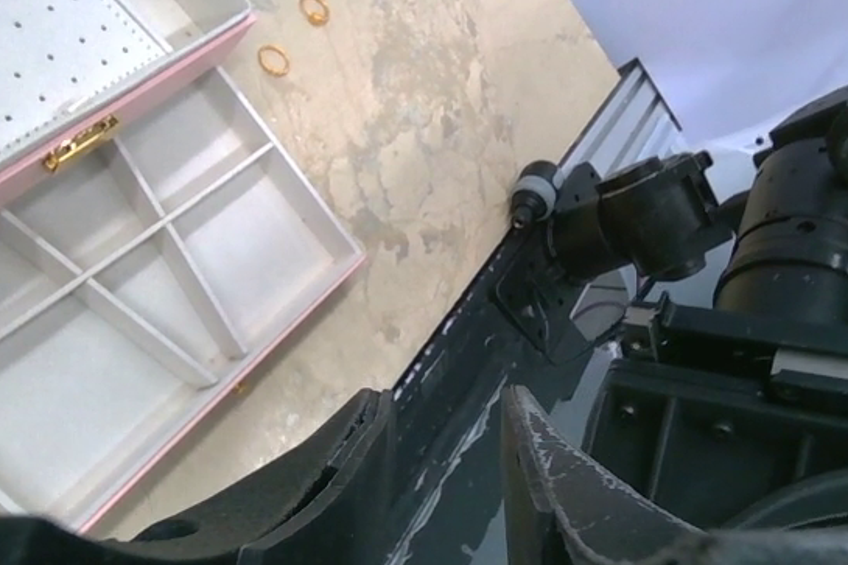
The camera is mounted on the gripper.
The left-right offset of the drawer @ (61, 338) with respect to the end effector is 190 mm left.
The approach depth from the fingertips to the drawer @ (61, 338) is about 112 mm.
